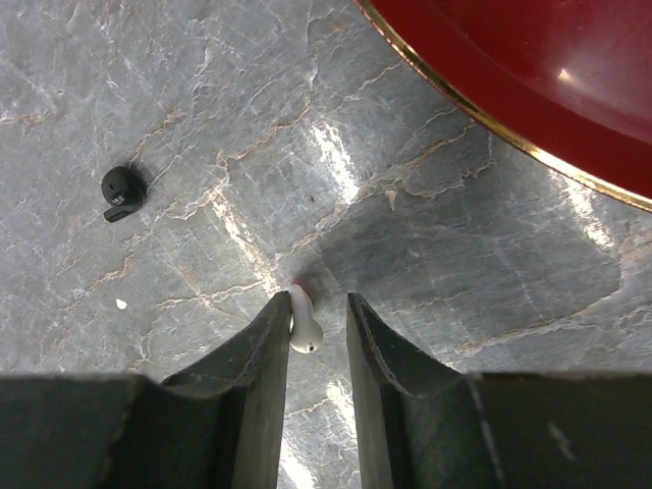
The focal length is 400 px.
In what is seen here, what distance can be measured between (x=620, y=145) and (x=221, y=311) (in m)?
0.159

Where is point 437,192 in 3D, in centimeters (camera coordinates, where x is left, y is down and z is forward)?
(-3.6, -1.7, 12.7)

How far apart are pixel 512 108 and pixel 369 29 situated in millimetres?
49

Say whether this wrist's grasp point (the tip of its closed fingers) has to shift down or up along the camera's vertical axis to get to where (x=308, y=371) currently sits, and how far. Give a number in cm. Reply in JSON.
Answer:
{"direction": "down", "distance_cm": 3.7}

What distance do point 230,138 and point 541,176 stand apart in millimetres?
103

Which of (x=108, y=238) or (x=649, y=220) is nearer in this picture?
(x=649, y=220)

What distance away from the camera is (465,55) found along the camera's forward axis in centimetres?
9.7

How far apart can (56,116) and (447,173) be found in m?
0.162

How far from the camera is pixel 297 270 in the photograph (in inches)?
6.30

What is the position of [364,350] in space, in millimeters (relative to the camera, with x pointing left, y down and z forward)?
(-9, 24, 90)

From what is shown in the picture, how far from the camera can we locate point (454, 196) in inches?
4.97

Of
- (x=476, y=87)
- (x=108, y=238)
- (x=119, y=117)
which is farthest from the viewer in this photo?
(x=108, y=238)

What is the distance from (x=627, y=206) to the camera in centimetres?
11.1

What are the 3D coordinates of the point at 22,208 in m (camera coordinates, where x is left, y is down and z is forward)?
(0.155, -0.019, 0.202)

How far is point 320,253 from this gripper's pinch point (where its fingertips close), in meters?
0.018

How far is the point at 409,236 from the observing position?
137mm

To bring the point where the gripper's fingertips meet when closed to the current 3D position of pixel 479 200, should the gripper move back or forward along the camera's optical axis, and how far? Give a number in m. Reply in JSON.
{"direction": "back", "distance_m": 0.025}

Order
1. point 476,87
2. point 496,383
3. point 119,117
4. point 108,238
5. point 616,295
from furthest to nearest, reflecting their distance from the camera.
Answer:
point 108,238 → point 119,117 → point 616,295 → point 476,87 → point 496,383

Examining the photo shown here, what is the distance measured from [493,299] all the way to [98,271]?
0.187m

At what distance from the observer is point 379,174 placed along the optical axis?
0.132 meters

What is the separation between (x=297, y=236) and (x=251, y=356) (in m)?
0.072

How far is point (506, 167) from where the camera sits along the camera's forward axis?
117 mm

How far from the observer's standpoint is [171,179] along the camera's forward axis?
0.162 meters

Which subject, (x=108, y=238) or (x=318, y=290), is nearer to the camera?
(x=318, y=290)

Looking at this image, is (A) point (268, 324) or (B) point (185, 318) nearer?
(A) point (268, 324)

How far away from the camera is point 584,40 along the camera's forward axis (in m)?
0.096

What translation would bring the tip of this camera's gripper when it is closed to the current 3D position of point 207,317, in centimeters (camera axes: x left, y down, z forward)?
(5.4, 1.4, 4.1)
